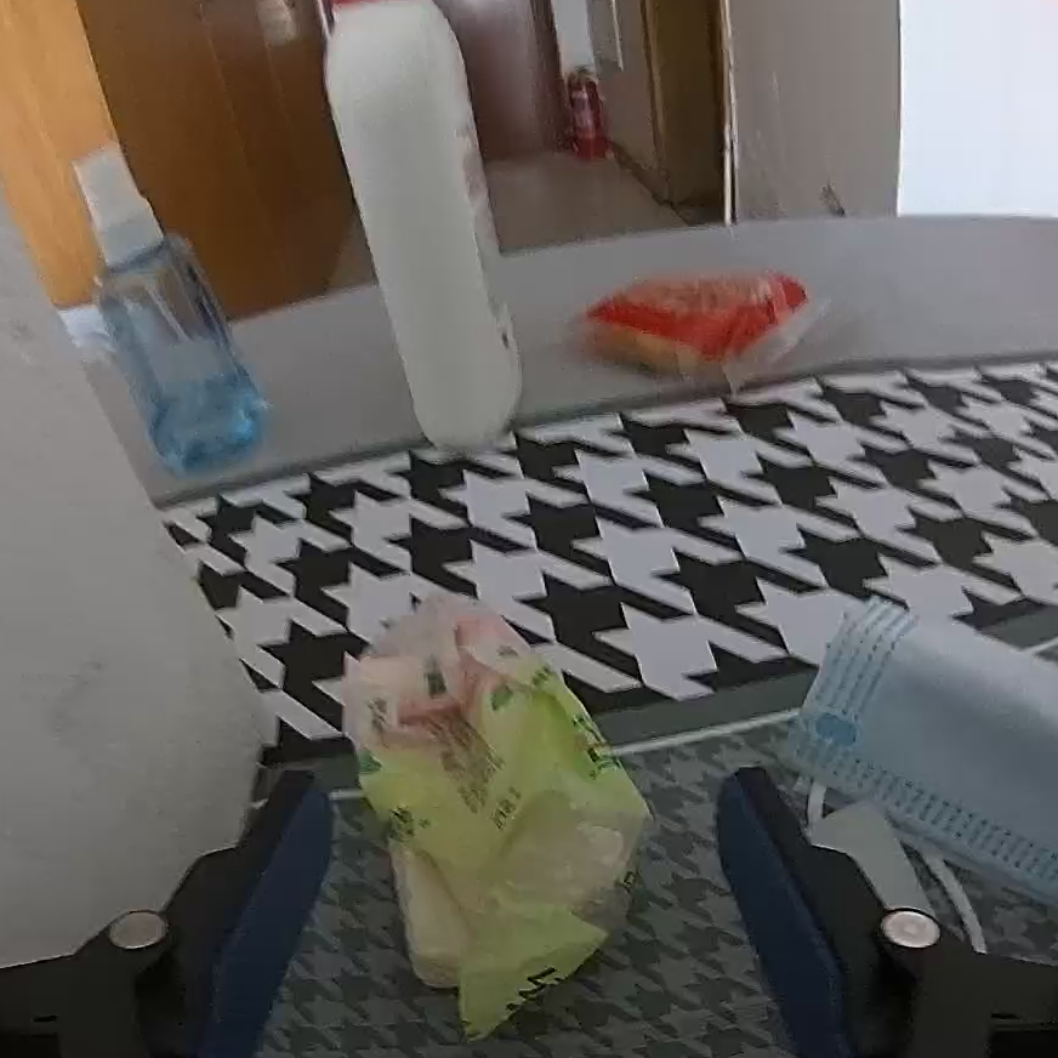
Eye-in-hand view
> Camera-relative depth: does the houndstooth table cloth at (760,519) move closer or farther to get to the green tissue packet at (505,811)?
Closer
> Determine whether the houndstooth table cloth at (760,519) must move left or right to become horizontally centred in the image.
Left
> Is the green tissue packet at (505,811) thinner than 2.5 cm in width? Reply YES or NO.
NO
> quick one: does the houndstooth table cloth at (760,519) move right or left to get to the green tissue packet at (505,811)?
Left
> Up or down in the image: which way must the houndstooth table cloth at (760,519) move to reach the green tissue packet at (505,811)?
Down
